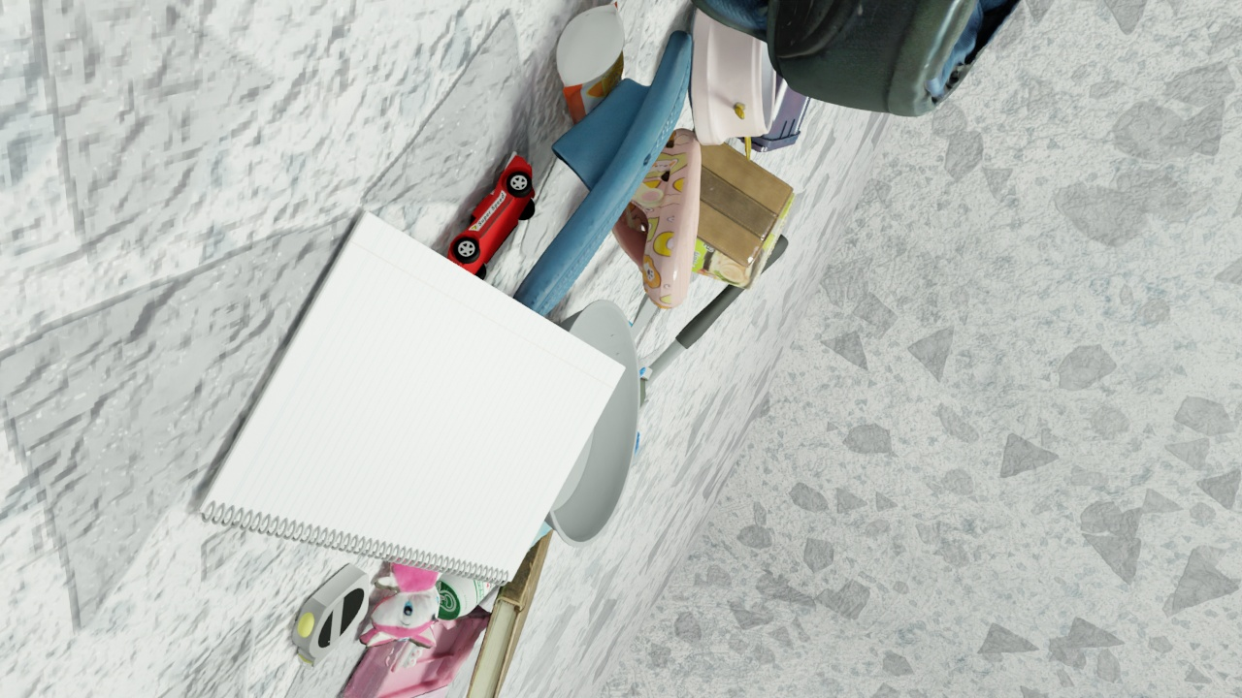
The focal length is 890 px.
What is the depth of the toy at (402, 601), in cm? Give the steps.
Opposite edges: (395, 563), (395, 641)
Actual size across the line of sight ≈ 6.4 cm
Size in pixels = 641 − 563 = 78 px
Distance = focal length × actual size ÷ size in pixels = 890 × 6.4 ÷ 78 = 73.0 cm
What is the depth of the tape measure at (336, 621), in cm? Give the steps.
Opposite edges: (367, 574), (297, 653)
Actual size across the line of sight ≈ 7.6 cm
Size in pixels = √((367 − 297)² + (653 − 574)²) = 106 px
Distance = focal length × actual size ÷ size in pixels = 890 × 7.6 ÷ 106 = 63.8 cm
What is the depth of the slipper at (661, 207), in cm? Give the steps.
Opposite edges: (682, 127), (657, 306)
Actual size across the line of sight ≈ 15.4 cm
Size in pixels = √((682 − 657)² + (306 − 127)²) = 181 px
Distance = focal length × actual size ÷ size in pixels = 890 × 15.4 ÷ 181 = 75.7 cm
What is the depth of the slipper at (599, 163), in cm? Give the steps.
Opposite edges: (680, 30), (515, 298)
Actual size across the line of sight ≈ 20.8 cm
Size in pixels = √((680 − 515)² + (298 − 30)²) = 315 px
Distance = focal length × actual size ÷ size in pixels = 890 × 20.8 ÷ 315 = 58.8 cm
